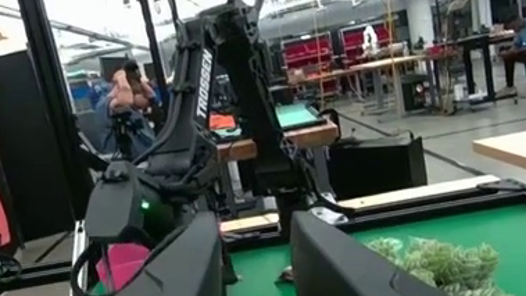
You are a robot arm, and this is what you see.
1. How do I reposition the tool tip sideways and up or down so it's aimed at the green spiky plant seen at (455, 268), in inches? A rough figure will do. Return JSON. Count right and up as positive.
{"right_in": 6, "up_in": -5}
